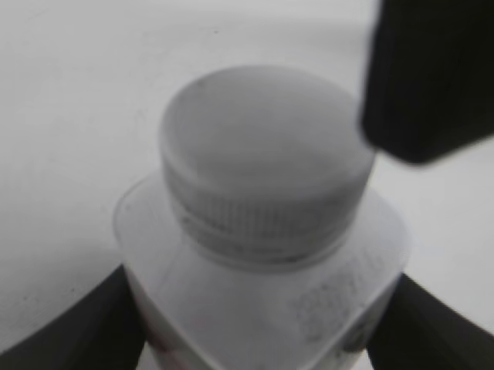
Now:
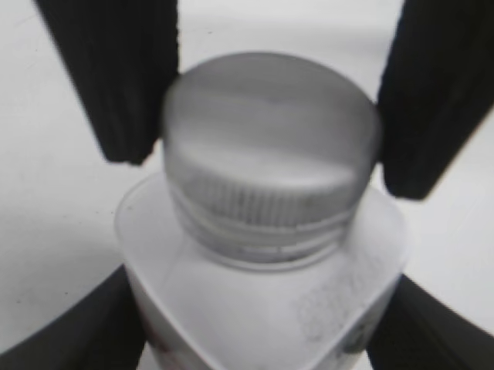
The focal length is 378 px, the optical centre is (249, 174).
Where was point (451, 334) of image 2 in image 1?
on the gripper
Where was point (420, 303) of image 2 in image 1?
on the gripper
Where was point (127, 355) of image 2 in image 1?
on the gripper
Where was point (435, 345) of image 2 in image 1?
on the gripper
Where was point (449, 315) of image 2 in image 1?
on the gripper
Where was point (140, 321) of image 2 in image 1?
on the gripper
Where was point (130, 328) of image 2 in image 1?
on the gripper
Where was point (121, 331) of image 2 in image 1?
on the gripper
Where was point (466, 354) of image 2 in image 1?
on the gripper
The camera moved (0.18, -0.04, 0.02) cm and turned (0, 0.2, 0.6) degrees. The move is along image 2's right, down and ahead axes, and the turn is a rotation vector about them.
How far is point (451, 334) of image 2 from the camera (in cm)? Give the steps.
Match in image 1: it moves with the camera, so can't triangulate
Estimated depth ≈ 7.7 cm
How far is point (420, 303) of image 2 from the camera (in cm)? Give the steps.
Match in image 1: it moves with the camera, so can't triangulate
Estimated depth ≈ 8.9 cm
